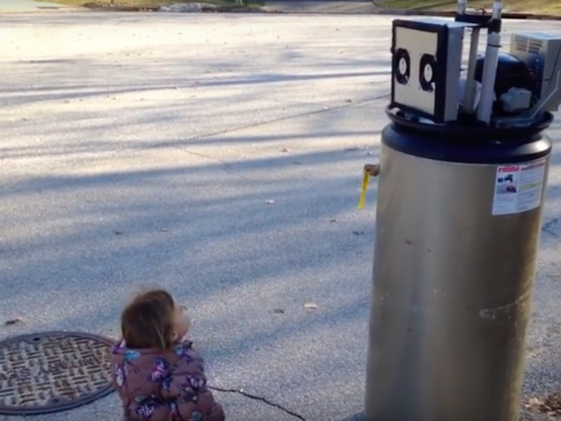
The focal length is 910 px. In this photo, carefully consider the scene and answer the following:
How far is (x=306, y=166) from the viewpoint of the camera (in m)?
7.51

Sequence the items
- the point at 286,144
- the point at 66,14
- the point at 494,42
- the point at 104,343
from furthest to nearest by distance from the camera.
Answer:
the point at 66,14 > the point at 286,144 > the point at 104,343 > the point at 494,42

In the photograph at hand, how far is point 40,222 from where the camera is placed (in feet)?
19.7

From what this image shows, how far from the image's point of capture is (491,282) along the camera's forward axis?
3.12 m

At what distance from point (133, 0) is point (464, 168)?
33371 millimetres

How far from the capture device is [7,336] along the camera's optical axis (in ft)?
14.4

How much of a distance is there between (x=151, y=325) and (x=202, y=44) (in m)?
13.1

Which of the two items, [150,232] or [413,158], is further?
[150,232]

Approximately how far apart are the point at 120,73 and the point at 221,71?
52.7 inches

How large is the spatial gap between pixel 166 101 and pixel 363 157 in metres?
3.05

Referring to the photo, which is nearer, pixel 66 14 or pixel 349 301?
pixel 349 301

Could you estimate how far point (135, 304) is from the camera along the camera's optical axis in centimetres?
289

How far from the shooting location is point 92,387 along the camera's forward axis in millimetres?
3927

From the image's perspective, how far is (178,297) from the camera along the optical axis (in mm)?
4889

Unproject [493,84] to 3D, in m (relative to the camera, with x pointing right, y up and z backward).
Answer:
(0.71, 0.42, -3.03)

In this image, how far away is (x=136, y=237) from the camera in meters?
5.76

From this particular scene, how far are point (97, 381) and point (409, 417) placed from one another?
4.70 ft

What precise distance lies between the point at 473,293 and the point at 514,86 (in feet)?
2.40

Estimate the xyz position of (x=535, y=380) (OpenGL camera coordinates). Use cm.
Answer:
(115, -77, -411)

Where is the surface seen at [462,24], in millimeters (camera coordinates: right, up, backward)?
(591, 604, -2945)

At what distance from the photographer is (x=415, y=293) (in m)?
3.17

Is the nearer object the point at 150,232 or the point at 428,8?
the point at 150,232

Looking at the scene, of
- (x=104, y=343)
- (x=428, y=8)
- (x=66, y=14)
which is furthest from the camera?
(x=428, y=8)
